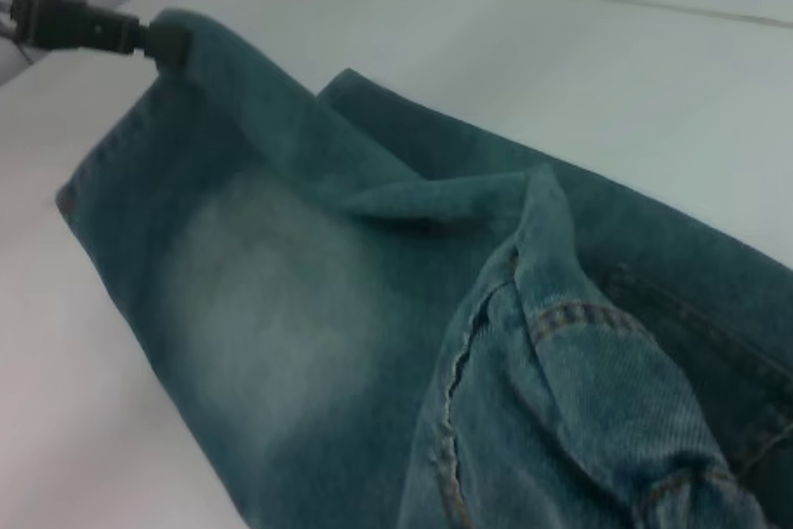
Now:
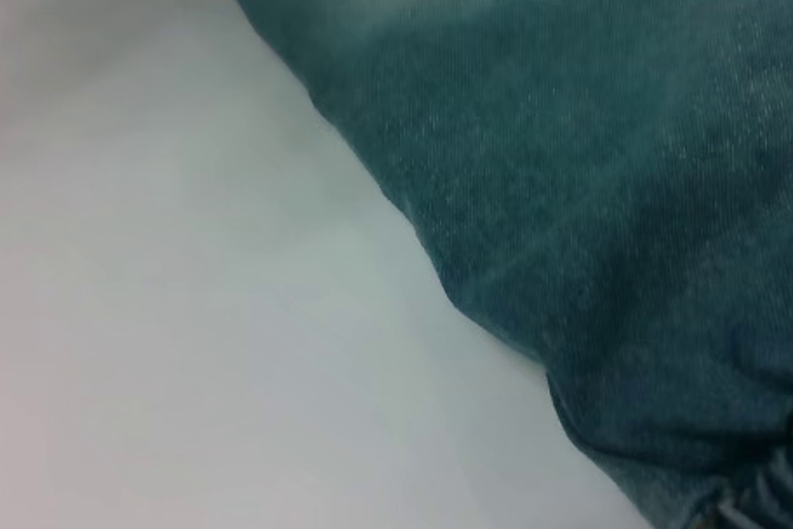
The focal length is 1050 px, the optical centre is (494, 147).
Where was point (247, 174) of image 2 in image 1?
out of view
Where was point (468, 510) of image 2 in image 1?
out of view
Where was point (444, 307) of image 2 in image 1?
out of view
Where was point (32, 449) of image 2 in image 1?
out of view
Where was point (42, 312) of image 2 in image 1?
out of view
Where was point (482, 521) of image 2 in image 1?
out of view
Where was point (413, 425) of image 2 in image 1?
out of view
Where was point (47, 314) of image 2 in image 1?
out of view
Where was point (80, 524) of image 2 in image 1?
out of view
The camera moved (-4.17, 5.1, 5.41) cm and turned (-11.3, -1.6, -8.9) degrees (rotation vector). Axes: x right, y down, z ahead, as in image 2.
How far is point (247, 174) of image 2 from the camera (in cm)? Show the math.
Match in image 1: out of view, so can't triangulate
Estimated depth: about 33.4 cm
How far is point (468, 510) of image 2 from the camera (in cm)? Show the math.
Match in image 1: out of view, so can't triangulate
Estimated depth: about 23.6 cm
